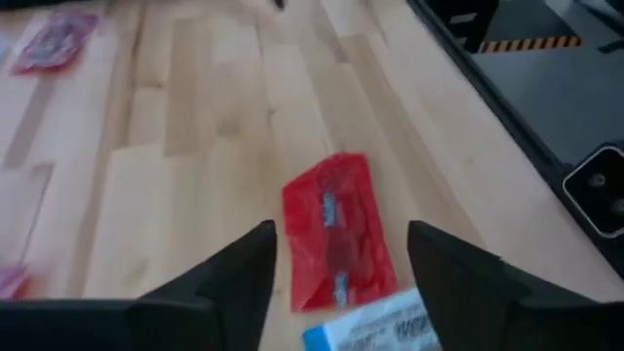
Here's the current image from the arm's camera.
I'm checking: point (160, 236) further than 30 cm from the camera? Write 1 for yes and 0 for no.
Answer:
0
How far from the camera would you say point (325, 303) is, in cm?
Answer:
about 18.0 cm
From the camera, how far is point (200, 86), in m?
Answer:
about 0.300 m
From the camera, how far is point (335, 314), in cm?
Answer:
about 17.9 cm
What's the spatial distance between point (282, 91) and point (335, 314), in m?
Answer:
about 0.199 m
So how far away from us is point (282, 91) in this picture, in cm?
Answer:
about 29.2 cm
